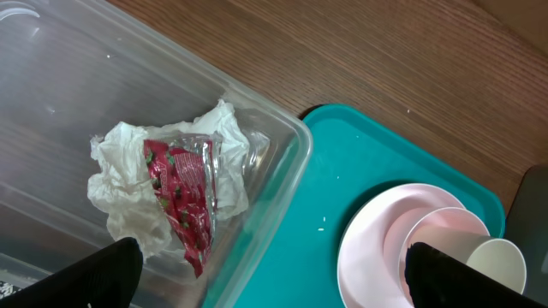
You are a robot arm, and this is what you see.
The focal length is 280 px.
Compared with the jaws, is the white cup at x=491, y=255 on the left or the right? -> Looks like right.
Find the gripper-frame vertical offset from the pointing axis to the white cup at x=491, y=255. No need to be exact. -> 13cm down in the wrist view.
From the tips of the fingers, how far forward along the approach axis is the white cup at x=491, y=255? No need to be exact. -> About 12cm.
